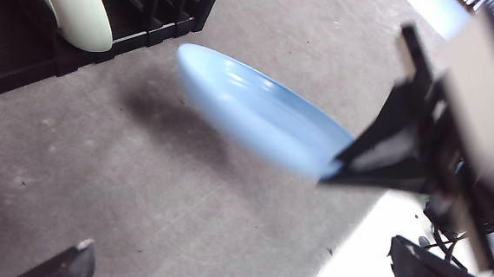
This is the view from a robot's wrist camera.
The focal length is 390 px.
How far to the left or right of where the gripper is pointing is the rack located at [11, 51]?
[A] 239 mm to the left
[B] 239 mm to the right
A

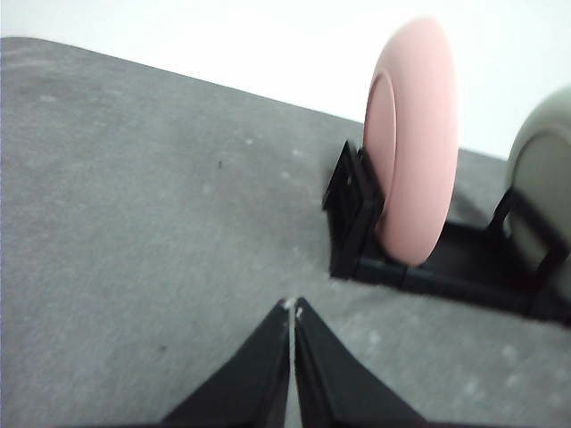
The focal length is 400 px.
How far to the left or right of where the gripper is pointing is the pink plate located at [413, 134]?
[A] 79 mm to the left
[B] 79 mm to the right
B

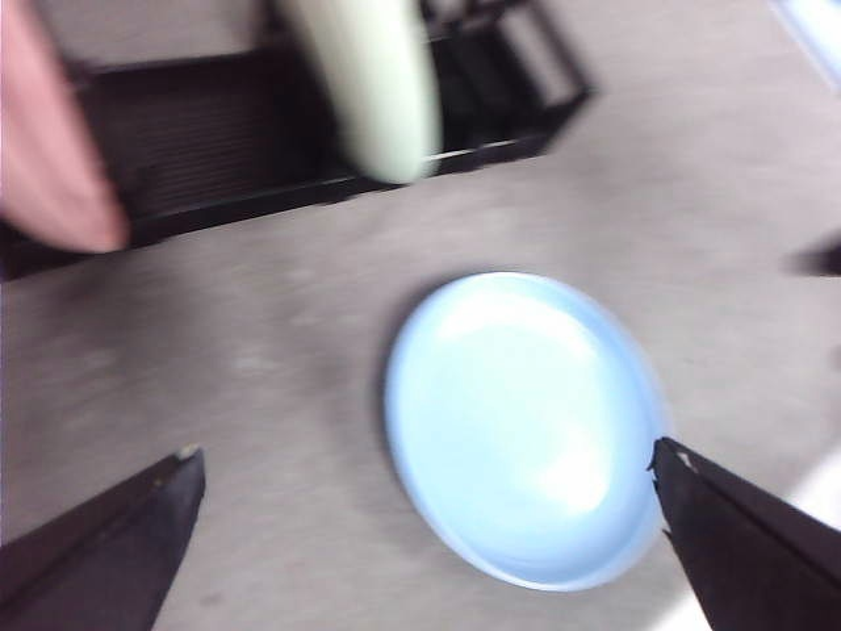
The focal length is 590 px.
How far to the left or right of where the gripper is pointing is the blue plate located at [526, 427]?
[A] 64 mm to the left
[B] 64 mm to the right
B

